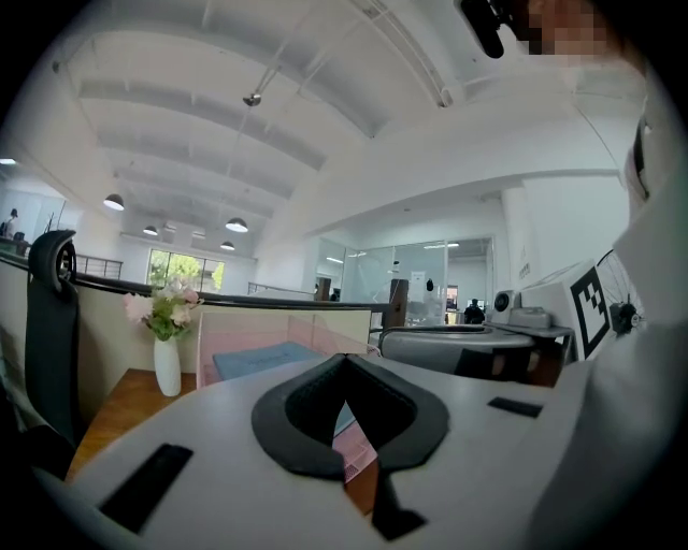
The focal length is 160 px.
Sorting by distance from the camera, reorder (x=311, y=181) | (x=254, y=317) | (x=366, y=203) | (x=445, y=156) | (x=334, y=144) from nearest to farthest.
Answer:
1. (x=254, y=317)
2. (x=445, y=156)
3. (x=366, y=203)
4. (x=334, y=144)
5. (x=311, y=181)

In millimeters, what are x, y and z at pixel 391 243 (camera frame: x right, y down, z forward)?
(1150, -761, 3884)

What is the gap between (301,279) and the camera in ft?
11.011

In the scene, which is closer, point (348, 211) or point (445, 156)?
point (445, 156)

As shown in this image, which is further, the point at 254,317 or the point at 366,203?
the point at 366,203

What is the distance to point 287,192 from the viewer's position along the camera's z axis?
157.03 inches

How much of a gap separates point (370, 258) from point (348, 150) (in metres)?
2.651

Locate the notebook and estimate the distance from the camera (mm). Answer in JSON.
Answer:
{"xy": [259, 360], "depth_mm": 222}

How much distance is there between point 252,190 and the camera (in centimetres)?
367.8

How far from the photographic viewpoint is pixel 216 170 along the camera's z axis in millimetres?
2811

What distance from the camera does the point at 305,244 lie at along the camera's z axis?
3.378 meters

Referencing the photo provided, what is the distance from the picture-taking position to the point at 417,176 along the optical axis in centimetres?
155.2

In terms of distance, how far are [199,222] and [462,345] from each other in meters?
6.586

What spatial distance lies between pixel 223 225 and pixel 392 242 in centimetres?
564.0

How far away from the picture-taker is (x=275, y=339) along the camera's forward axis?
396mm

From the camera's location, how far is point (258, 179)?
3433 mm

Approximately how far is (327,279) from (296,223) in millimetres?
1792

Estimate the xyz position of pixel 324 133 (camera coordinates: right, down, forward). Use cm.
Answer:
(-36.6, -244.0, 228.7)
